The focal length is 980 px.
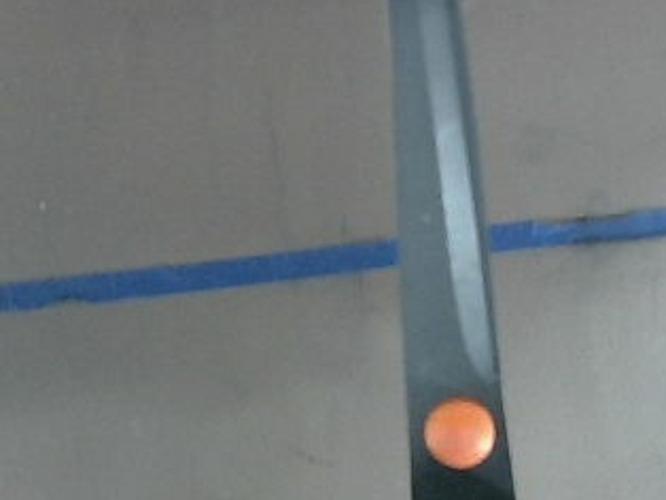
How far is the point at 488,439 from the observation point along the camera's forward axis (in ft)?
0.46

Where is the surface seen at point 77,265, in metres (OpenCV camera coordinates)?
(-0.089, 0.006, 0.349)

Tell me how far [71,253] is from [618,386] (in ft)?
0.66

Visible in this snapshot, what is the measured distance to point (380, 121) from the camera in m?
0.35

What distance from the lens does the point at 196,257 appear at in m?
0.35

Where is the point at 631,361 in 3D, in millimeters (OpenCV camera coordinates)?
(108, 40, 350)

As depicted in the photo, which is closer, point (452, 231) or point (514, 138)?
point (452, 231)

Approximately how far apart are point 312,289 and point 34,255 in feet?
0.32

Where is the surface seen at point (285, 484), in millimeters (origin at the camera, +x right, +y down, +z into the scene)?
(-17, 84, 350)

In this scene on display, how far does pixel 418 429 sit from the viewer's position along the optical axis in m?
0.14

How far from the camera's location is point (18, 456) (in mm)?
348

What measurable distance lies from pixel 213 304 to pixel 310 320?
0.114ft

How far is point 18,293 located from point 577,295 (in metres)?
0.20

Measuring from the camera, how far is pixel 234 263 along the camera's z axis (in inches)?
13.73

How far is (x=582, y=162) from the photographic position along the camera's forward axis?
349mm

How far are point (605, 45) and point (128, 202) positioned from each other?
177mm

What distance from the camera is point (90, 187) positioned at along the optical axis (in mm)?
348

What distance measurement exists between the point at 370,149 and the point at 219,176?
54mm

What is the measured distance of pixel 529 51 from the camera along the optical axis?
34.9 cm

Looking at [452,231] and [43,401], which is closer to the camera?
[452,231]

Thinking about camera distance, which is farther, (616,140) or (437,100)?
(616,140)
